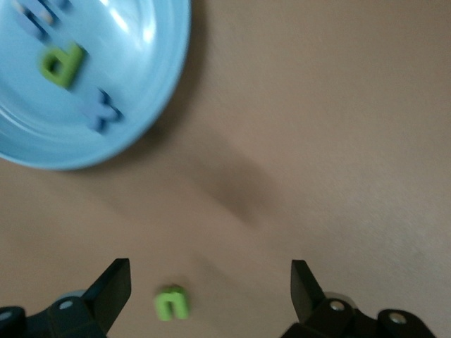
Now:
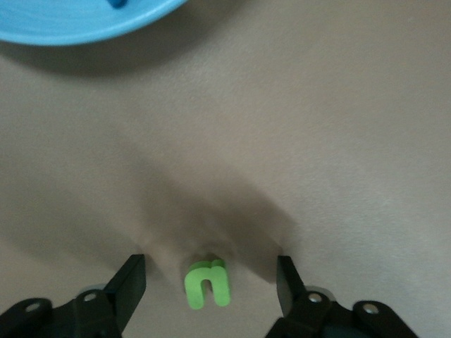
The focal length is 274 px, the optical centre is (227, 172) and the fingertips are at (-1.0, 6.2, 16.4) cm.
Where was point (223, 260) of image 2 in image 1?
[182, 288]
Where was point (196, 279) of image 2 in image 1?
[161, 301]
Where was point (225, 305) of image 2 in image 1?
[185, 318]
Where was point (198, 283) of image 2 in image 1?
[162, 303]
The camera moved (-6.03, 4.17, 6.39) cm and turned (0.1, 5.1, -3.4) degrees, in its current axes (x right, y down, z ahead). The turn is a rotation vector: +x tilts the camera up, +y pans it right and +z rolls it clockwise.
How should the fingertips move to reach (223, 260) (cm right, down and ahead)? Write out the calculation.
Same point in image 1: (182, 288)
Lens distortion: small
Corrected for the turn = (182, 288) rotated by (-0.1, -5.1, 3.4) degrees = (149, 287)
Parallax in x = 149 − 223 = -74 px
Pixels from centre = 149 − 227 = -78 px
Depth = (focal length × move right − pixels from centre × move ahead) ÷ parallax = (274 × (-6.03) − (-78) × 6.39) ÷ (-74) = (-1652.22 − (-498.42)) ÷ (-74) = -1153.8 ÷ (-74) = 15.6 cm
Right of the camera = (x − centre x) × depth ÷ focal length = (223 − 227) × 15.6 ÷ 274 = -0.2 cm
Down from the camera = (y − centre y) × depth ÷ focal length = (260 − 172) × 15.6 ÷ 274 = 5.0 cm
From the fingertips = (right, down, depth) − fingertips = (-0.2, 5.0, 15.6) − (-1.0, 6.2, 16.4) = (0.8, -1.2, -0.8) cm
Is that point where the fingertips would close? maybe
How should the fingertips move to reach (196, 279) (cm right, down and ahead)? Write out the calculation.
Same point in image 1: (161, 301)
Lens distortion: small
Corrected for the turn = (161, 301) rotated by (-0.1, -5.1, 3.4) degrees = (127, 300)
Parallax in x = 127 − 196 = -69 px
Pixels from centre = 127 − 227 = -100 px
Depth = (focal length × move right − pixels from centre × move ahead) ÷ parallax = (274 × (-6.03) − (-100) × 6.39) ÷ (-69) = (-1652.22 − (-639)) ÷ (-69) = -1013.22 ÷ (-69) = 14.7 cm
Right of the camera = (x − centre x) × depth ÷ focal length = (196 − 227) × 14.7 ÷ 274 = -1.7 cm
Down from the camera = (y − centre y) × depth ÷ focal length = (279 − 172) × 14.7 ÷ 274 = 5.7 cm
From the fingertips = (right, down, depth) − fingertips = (-1.7, 5.7, 14.7) − (-1.0, 6.2, 16.4) = (-0.7, -0.5, -1.7) cm
Is that point where the fingertips would close? yes
